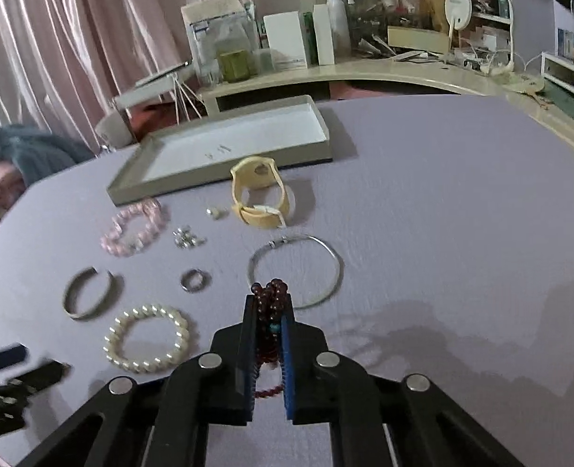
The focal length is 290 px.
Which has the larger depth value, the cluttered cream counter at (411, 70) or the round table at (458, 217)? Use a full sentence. In terms of distance to the camera, between the cluttered cream counter at (411, 70) and the round table at (458, 217) the larger belongs to the cluttered cream counter.
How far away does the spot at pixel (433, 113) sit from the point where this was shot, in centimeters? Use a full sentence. The distance between the lens and the spot at pixel (433, 113) is 39.5 centimeters.
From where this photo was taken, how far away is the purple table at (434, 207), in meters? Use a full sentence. The estimated depth of the purple table at (434, 207) from the camera is 0.246 meters.
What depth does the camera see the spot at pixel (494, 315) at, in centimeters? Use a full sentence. The spot at pixel (494, 315) has a depth from the camera of 16.0 centimeters.
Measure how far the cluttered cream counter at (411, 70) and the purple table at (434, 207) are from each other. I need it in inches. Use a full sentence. The cluttered cream counter at (411, 70) and the purple table at (434, 207) are 24.5 inches apart.
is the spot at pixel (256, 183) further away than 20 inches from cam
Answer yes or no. no
